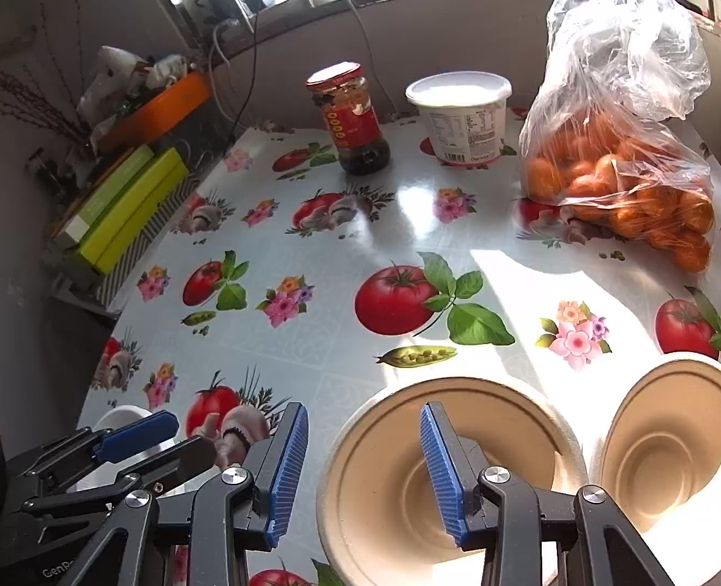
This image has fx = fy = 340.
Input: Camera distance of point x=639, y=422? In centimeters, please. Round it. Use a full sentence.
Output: The distance between the lens and point x=639, y=422 is 13 cm.
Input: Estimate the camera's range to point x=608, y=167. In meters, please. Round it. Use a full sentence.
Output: Looking through the camera, point x=608, y=167 is about 0.21 m away.
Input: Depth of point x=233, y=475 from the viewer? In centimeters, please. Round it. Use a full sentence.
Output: Point x=233, y=475 sits 7 cm from the camera.
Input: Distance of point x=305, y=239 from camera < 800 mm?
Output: Yes.
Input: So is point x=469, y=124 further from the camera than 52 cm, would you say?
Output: No.
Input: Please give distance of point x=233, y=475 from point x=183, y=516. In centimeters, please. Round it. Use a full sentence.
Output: Going straight from point x=233, y=475 to point x=183, y=516 covers 2 cm.
